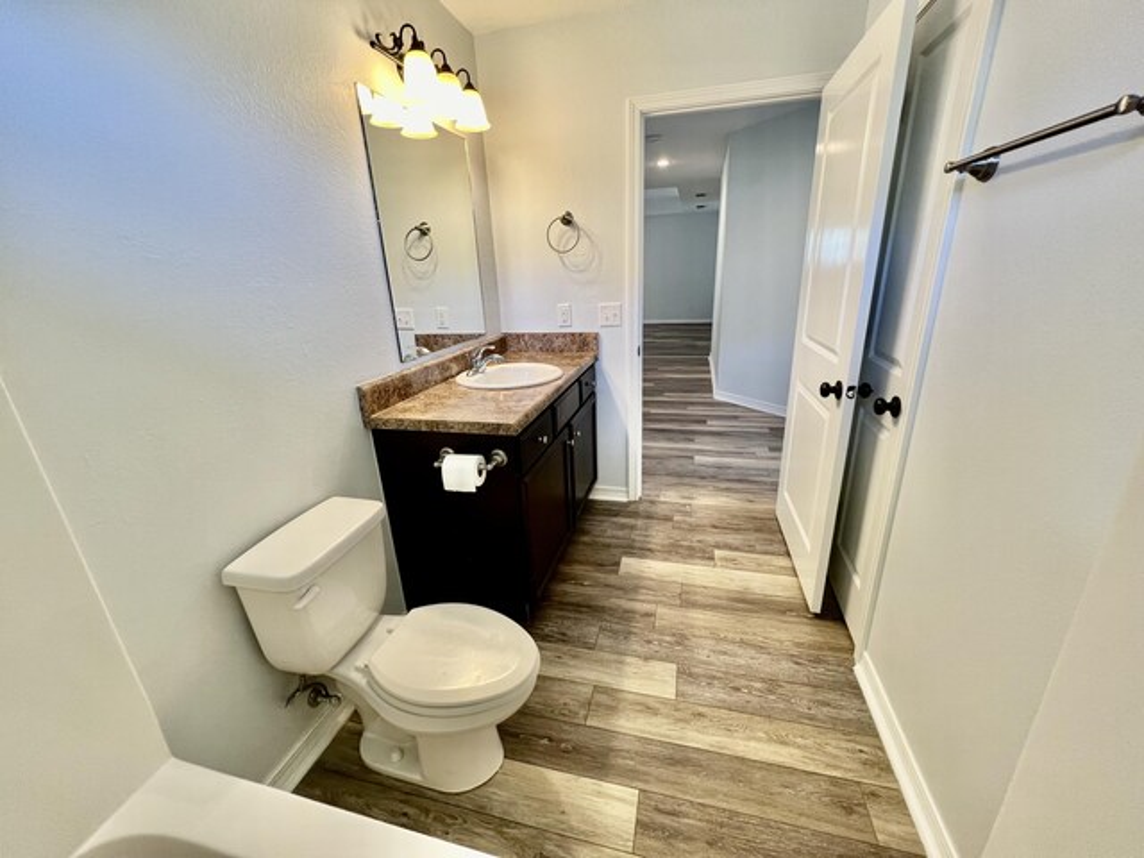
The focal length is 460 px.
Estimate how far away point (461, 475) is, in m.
1.435
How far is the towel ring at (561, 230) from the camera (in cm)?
229.7
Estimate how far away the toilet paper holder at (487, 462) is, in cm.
149.4
